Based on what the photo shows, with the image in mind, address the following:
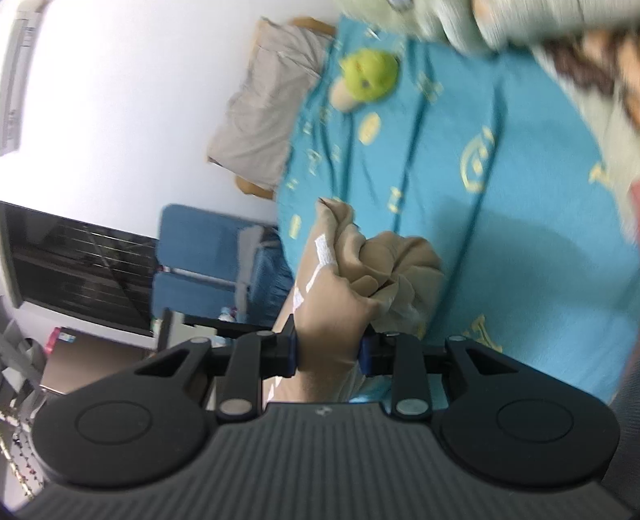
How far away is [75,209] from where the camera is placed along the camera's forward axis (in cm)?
134.2

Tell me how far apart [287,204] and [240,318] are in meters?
0.64

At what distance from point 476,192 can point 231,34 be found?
4.477 feet

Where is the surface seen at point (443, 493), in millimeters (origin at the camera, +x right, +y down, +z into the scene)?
(19, 37, 34)

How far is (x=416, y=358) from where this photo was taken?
0.265 feet

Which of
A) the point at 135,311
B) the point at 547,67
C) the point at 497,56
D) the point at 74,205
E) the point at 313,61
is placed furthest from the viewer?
the point at 135,311

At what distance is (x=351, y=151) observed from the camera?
23.17 inches

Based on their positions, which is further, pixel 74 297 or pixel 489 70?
pixel 74 297

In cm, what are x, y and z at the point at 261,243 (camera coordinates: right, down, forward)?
(-23.7, -6.5, 121.6)

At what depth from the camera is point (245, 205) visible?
147.8 centimetres

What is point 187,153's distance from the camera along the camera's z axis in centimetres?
129.5

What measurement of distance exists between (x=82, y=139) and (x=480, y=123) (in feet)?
5.77

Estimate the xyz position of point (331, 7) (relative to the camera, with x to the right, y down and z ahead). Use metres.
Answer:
(0.046, -1.174, 1.048)

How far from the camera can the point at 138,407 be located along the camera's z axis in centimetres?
5.1

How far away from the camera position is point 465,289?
272 millimetres

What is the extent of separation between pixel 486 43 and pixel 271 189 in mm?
1081

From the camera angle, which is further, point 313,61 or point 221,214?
point 221,214

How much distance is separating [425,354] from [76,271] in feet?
7.70

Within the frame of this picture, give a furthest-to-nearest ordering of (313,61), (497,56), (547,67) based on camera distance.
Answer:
1. (313,61)
2. (497,56)
3. (547,67)

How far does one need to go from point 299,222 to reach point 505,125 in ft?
2.02

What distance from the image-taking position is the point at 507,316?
219 mm

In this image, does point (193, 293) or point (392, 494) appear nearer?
point (392, 494)

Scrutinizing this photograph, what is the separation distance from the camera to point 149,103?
114.6cm
